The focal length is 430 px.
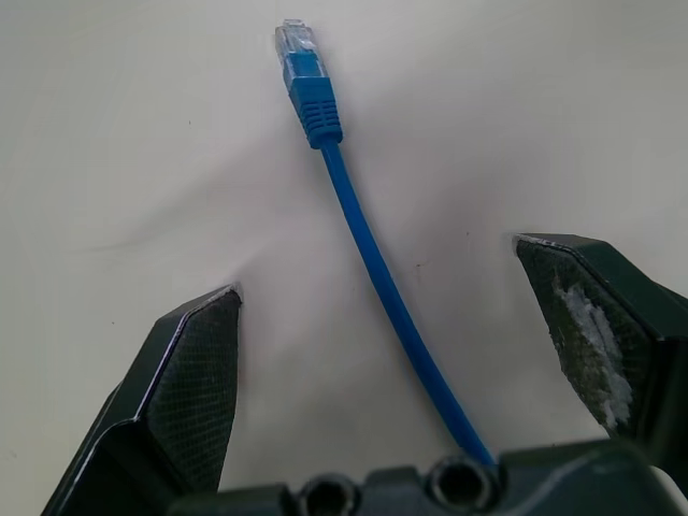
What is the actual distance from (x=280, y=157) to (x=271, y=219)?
18mm

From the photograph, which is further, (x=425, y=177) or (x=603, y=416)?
(x=425, y=177)

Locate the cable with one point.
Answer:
(366, 259)

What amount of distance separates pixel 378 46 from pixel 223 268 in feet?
0.254

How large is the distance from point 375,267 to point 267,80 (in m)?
0.063

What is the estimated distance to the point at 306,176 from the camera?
11.5 centimetres

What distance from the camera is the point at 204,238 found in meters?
0.113

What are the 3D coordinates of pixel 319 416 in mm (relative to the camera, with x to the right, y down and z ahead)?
(-4, 38, 102)

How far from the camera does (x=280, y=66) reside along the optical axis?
0.122m

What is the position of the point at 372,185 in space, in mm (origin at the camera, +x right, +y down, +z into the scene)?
(9, -19, 113)

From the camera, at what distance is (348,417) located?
0.101 meters

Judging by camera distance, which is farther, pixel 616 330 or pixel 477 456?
pixel 477 456

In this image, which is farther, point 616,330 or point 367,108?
point 367,108

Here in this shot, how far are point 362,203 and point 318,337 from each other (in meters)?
0.036

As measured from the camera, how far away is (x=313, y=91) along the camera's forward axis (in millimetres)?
108

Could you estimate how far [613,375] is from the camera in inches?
2.65

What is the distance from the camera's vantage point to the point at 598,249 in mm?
75

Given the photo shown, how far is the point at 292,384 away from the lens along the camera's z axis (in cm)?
10.3
